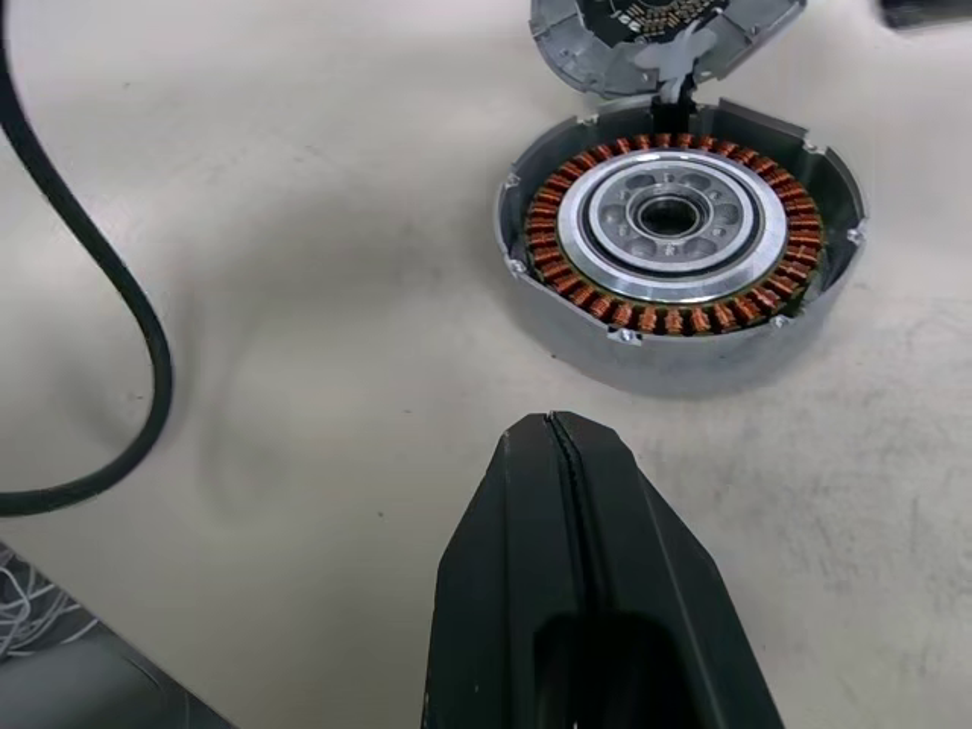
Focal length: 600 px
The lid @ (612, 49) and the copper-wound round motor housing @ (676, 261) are 8.7 cm apart.
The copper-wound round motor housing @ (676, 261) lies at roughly 15.3 cm from the camera.
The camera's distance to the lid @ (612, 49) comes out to 19.3 cm.
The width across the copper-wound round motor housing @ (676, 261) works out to 9.0 cm.
